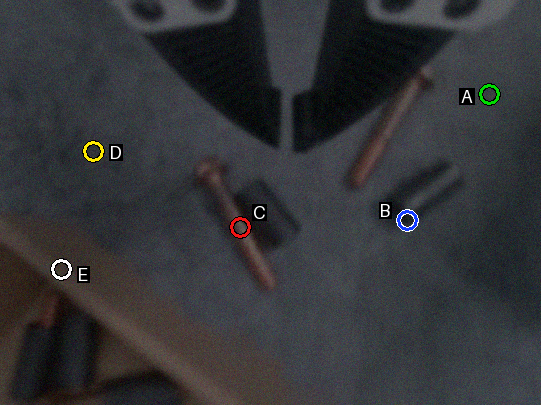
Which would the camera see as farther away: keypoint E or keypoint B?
Keypoint B
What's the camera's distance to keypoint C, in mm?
Approx. 193 millimetres
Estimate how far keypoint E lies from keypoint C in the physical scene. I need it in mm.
Approx. 84 millimetres
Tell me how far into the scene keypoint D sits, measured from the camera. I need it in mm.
Approx. 218 millimetres
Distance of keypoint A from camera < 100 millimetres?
Nope
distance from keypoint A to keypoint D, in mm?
Approx. 221 millimetres
